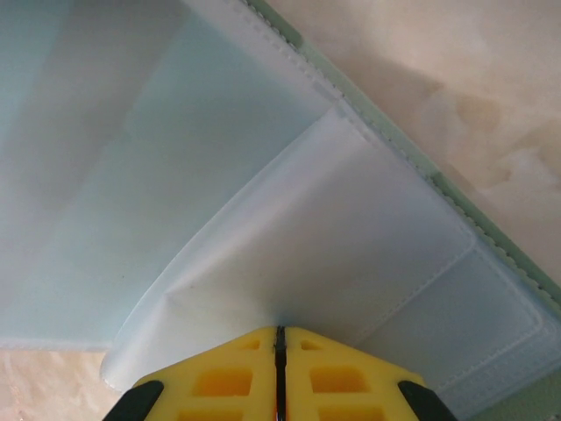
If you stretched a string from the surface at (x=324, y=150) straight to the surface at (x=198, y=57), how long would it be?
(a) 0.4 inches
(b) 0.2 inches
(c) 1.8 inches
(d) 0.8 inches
c

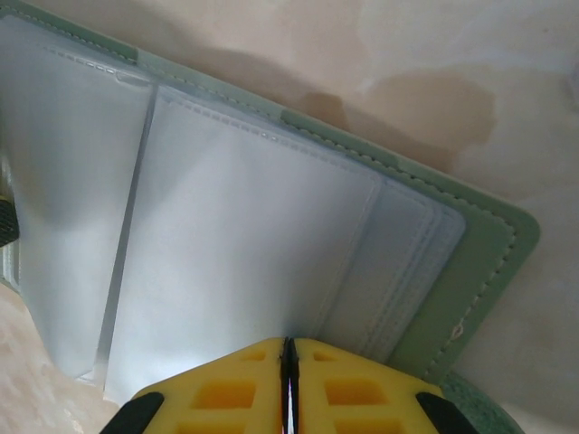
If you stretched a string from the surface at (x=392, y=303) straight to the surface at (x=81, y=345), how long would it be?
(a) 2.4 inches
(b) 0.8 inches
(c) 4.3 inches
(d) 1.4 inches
c

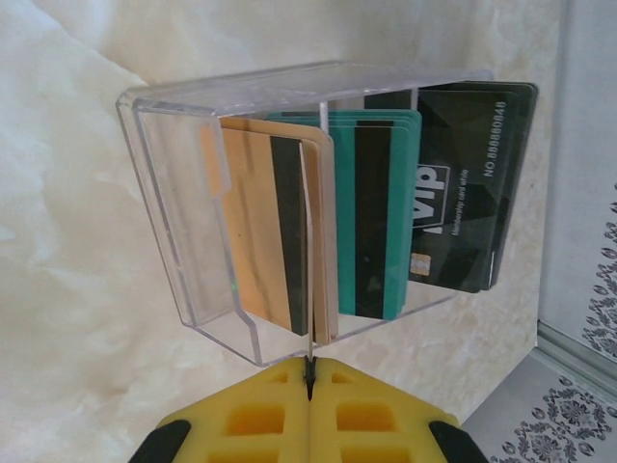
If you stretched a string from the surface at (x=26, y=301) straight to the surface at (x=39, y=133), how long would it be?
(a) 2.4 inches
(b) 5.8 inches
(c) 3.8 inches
a

